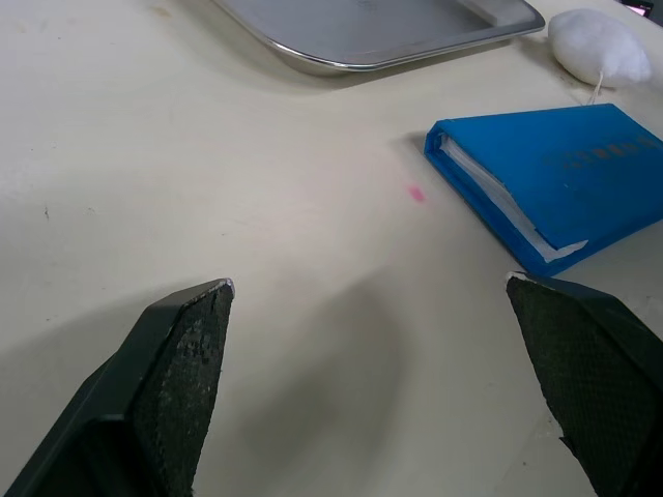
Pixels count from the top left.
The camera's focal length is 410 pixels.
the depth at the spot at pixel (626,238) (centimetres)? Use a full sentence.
The spot at pixel (626,238) is at a depth of 22.1 cm.
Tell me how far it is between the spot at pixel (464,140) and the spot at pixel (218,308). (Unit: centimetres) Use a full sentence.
The distance of the spot at pixel (464,140) from the spot at pixel (218,308) is about 14.7 cm.
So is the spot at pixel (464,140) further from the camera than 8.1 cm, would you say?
Yep.
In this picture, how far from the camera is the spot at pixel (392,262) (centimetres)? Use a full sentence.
In this image, the depth of the spot at pixel (392,262) is roughly 15.5 cm.
